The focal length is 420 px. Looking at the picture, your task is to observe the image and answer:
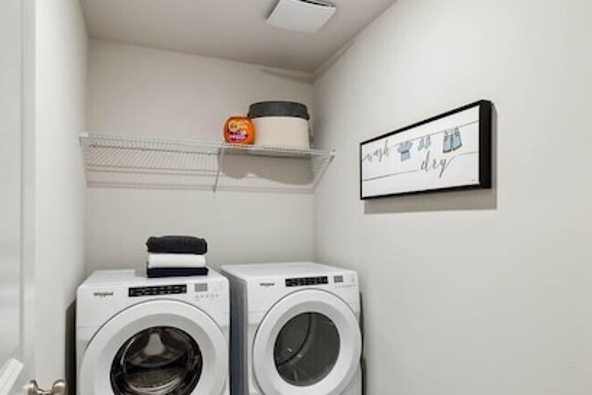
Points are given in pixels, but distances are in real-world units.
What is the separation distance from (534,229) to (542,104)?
0.42 m

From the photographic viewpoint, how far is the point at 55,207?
1.64 metres

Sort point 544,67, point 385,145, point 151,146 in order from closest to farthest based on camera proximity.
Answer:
point 544,67
point 385,145
point 151,146

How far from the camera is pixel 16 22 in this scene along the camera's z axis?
72 cm

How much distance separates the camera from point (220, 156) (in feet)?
9.74

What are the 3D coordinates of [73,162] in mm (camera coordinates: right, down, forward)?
(-1062, -163, 2118)

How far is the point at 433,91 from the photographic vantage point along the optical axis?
191cm

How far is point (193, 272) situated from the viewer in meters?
2.22

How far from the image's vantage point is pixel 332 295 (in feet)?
7.50

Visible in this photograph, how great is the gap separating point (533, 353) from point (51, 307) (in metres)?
1.69

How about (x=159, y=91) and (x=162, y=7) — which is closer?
(x=162, y=7)

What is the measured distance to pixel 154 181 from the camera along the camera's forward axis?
9.31ft

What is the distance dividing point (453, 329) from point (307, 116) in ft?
5.55

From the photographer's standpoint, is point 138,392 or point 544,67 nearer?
point 544,67

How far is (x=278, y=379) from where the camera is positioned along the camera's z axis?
2.18m

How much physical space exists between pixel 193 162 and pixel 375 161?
1.31 metres

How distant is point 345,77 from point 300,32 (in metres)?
0.40

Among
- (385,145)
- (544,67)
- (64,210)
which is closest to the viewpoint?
(544,67)

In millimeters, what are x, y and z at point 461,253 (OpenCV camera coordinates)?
(694, 237, 1731)

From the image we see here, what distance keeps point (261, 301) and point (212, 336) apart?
11.3 inches

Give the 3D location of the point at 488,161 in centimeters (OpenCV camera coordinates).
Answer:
(74, -14, 159)

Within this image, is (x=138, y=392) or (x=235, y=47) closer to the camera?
(x=138, y=392)

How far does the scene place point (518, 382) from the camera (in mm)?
1450
